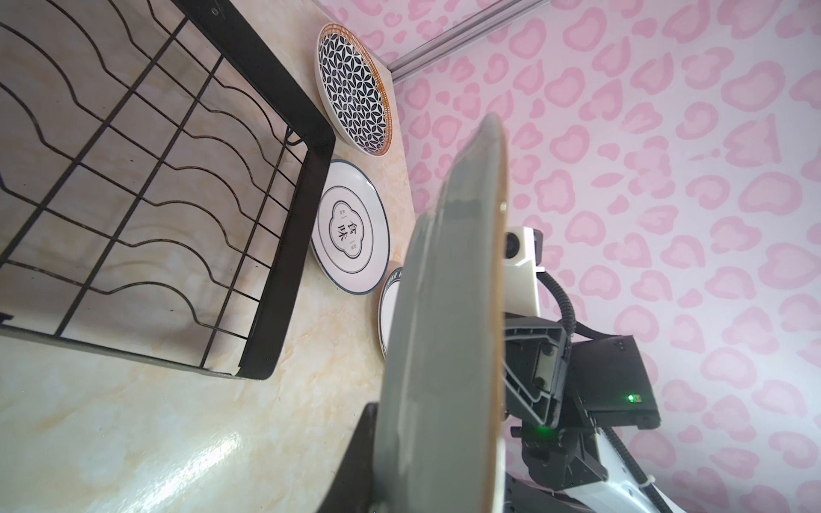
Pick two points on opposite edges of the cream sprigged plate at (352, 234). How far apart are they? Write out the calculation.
Actual span ≈ 19.0 cm
Edge pixels: (340, 287), (366, 177)
Span in the image = sqrt((366 - 340)^2 + (287 - 177)^2) = 113 px
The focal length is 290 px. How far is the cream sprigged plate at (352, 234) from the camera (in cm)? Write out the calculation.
Depth = focal length * actual span / span in the image = 290 * 19.0 / 113 = 48.8 cm
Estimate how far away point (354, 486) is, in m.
0.062
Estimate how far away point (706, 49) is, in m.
0.493
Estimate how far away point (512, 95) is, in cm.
63.9
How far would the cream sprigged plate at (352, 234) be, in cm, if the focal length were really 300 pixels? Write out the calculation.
Depth = focal length * actual span / span in the image = 300 * 19.0 / 113 = 50.4 cm
